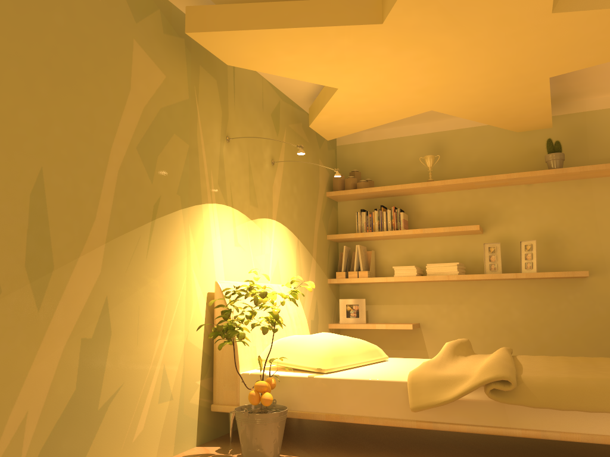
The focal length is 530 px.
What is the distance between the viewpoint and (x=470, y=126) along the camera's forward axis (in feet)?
15.5

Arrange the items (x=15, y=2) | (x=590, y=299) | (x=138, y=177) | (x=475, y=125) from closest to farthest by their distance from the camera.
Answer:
1. (x=15, y=2)
2. (x=138, y=177)
3. (x=590, y=299)
4. (x=475, y=125)

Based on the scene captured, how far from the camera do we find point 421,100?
12.1 feet

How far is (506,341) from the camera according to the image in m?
4.37

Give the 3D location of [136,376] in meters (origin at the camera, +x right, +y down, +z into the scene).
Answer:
(-0.78, 0.69, 2.46)

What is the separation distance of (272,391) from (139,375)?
27.6 inches

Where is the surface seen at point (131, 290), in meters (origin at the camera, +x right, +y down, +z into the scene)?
(-0.81, 0.29, 2.47)

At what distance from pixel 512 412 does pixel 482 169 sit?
2.74 meters

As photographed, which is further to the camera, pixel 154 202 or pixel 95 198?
pixel 154 202

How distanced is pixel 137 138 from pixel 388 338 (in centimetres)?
306

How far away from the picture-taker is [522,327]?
4338 mm

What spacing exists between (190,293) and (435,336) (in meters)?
2.54

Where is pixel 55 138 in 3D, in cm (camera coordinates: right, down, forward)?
(-101, -36, 213)

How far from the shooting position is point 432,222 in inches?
187

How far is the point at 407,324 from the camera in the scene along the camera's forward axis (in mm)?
4523

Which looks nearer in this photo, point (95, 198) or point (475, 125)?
point (95, 198)

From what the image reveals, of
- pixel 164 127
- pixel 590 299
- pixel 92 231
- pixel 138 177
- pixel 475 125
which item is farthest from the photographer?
pixel 475 125

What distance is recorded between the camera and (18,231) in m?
1.95

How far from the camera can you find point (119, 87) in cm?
248

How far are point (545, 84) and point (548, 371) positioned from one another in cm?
192

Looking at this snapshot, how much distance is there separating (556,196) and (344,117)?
1.90m

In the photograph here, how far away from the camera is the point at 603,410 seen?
2136 mm
